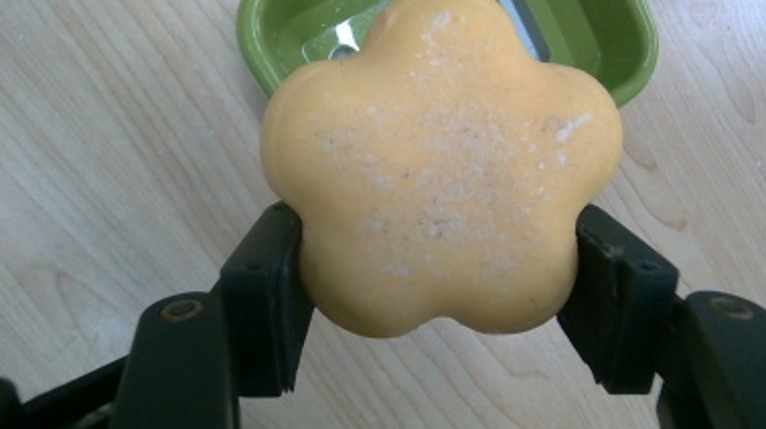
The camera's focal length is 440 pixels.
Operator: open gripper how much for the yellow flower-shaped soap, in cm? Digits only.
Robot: 6.0
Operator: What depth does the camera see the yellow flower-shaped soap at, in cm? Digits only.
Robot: 7.0
